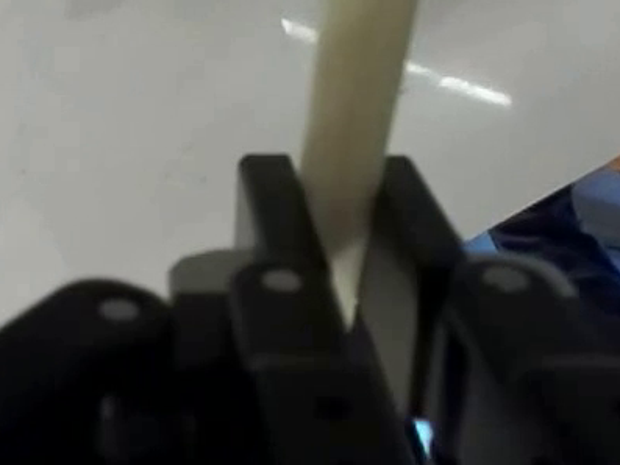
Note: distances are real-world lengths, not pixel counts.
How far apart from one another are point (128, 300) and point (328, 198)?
0.146 feet

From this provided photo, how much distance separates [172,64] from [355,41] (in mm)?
65

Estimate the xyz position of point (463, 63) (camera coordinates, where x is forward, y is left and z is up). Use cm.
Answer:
(23.9, -3.0, 3.5)

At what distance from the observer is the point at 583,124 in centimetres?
28.5

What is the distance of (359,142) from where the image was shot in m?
0.155

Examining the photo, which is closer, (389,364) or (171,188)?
(389,364)

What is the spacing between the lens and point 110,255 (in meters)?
0.271

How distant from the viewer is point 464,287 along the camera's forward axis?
0.439ft

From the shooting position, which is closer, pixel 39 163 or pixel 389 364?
pixel 389 364

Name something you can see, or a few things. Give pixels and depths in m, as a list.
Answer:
- counter (11,203): 0.233 m

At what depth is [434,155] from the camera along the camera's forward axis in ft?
0.905

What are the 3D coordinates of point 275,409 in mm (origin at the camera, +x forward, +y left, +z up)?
(100, 3, -15)

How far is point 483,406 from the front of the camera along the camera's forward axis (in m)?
0.123

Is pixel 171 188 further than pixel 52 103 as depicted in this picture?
Yes

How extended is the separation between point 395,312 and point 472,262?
0.017 m

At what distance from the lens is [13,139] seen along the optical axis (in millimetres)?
210

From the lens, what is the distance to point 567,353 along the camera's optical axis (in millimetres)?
116

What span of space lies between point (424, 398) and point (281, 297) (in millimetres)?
27
